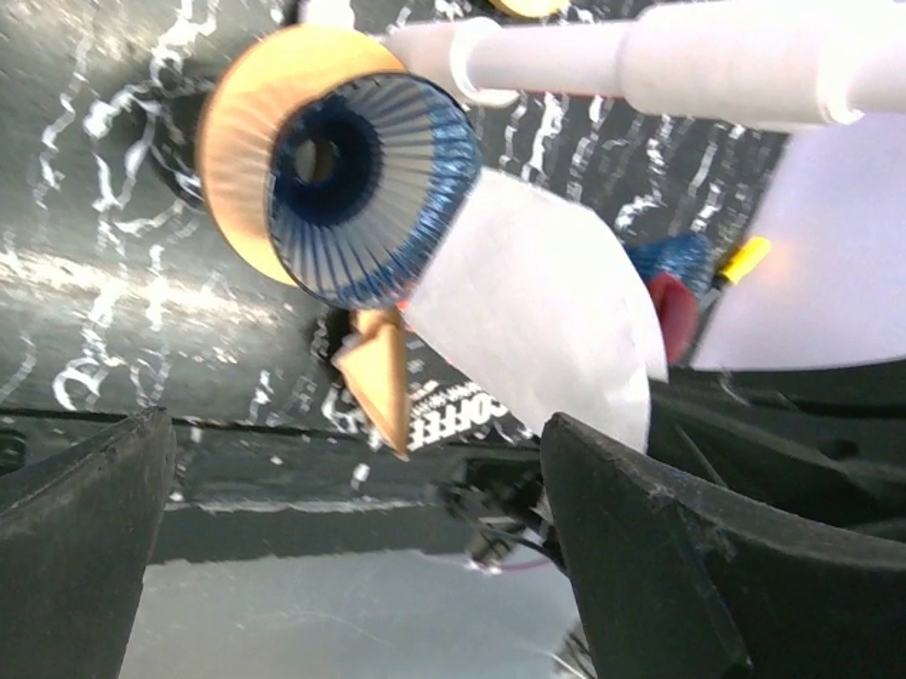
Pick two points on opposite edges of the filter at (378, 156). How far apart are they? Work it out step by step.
Real size ≈ 9.3 cm
Opposite edges: (302, 287), (423, 79)
Apparent size = √((423 − 302)² + (287 − 79)²) = 241 px
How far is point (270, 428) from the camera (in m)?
0.502
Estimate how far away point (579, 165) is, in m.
0.578
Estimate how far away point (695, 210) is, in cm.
69.7
